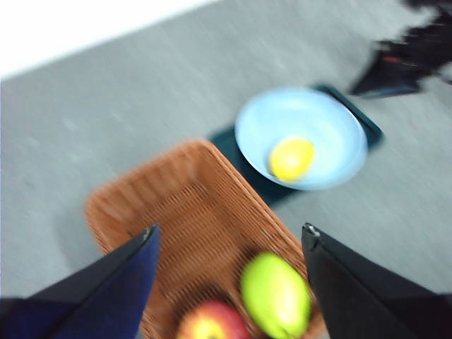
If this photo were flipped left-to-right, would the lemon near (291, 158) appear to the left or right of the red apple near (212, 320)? left
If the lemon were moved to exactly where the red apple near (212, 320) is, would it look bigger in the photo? yes
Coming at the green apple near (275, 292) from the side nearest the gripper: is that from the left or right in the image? left
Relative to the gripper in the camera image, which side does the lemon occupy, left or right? right
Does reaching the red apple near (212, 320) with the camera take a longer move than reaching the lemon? no
